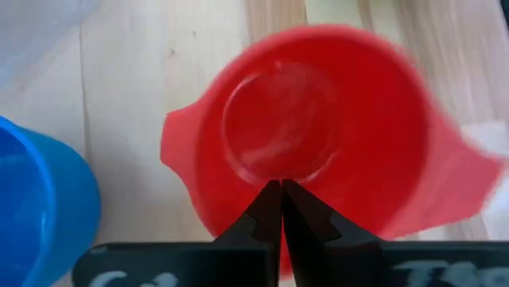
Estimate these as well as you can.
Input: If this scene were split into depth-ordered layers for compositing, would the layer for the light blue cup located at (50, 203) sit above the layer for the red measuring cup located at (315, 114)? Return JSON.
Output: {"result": "yes"}
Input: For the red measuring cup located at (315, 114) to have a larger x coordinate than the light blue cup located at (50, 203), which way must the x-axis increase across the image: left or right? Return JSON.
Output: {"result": "right"}
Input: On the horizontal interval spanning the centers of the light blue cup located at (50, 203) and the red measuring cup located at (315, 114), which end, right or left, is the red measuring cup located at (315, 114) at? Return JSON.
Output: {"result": "right"}
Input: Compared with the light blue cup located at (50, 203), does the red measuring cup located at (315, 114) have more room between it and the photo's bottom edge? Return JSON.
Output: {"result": "yes"}
